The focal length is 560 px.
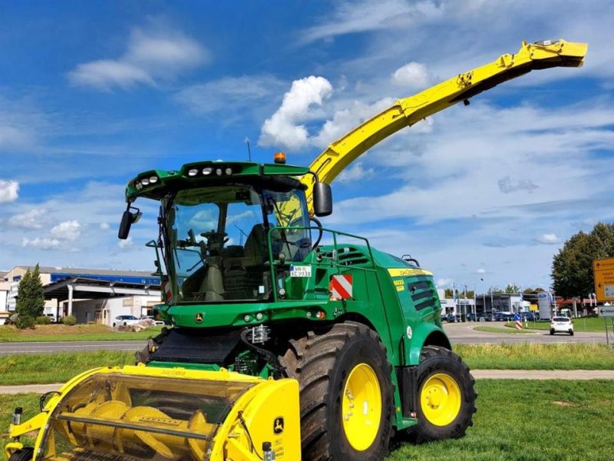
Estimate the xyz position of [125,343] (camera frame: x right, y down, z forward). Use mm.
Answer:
(-9833, 6091, 30516)

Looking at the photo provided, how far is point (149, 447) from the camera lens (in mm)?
4445

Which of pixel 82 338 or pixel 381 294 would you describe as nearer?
pixel 381 294

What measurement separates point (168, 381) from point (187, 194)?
207cm

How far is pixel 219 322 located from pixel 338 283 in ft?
4.94

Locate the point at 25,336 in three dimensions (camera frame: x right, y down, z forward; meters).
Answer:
(-20.24, 7.65, 40.53)

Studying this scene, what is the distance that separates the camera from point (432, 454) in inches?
255

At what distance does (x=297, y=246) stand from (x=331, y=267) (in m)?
0.47

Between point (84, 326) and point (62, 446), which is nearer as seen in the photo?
point (62, 446)

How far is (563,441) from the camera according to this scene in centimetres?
727

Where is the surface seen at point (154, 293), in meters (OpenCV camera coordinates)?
(-18.49, 7.59, 68.38)

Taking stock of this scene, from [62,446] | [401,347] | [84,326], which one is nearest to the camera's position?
[62,446]

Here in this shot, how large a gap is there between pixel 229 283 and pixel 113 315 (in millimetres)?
63126

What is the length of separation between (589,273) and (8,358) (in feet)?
242

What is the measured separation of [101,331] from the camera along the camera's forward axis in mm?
47125

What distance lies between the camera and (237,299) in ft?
18.5

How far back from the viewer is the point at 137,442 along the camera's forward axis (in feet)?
14.9

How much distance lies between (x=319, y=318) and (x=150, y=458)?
2.06m

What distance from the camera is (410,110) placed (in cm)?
1177

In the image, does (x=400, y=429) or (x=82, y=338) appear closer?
(x=400, y=429)

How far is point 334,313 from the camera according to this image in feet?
19.0

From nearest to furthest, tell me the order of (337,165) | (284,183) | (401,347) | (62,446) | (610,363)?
1. (62,446)
2. (284,183)
3. (401,347)
4. (337,165)
5. (610,363)

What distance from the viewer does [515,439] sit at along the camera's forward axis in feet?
24.2
